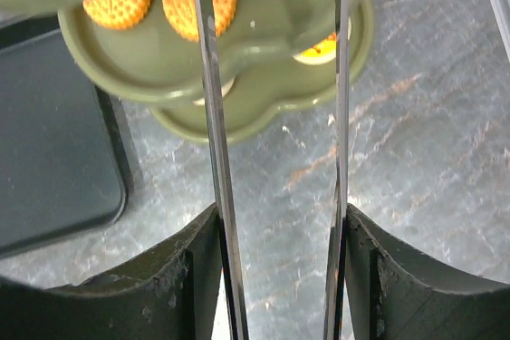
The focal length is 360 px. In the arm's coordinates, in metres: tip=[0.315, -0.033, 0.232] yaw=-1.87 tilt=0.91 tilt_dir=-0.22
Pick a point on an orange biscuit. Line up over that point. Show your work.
Orange biscuit: at (118, 8)
Spot straight below the gripper: (305, 190)
Offset right in the image ≈ -0.115 m
Offset up in the image ≈ 0.127 m
Image right, in the arm's axes = (cos(yaw), sin(yaw)) = (cos(-1.87), sin(-1.87)) = (-0.295, -0.956)
Image up, in the arm's axes = (-sin(yaw), cos(yaw)) = (0.956, -0.295)
Move = offset right · image right + offset up · image up = -0.115 · (-0.295, -0.956) + 0.127 · (0.956, -0.295) = (0.155, 0.072) m
Goal = tip + move = (0.315, -0.033) + (0.155, 0.072) = (0.470, 0.039) m
Distance to move = √(0.155² + 0.072²) = 0.171 m
Lined up before moving (within 0.02 m)? 0.171 ≥ 0.02, so no
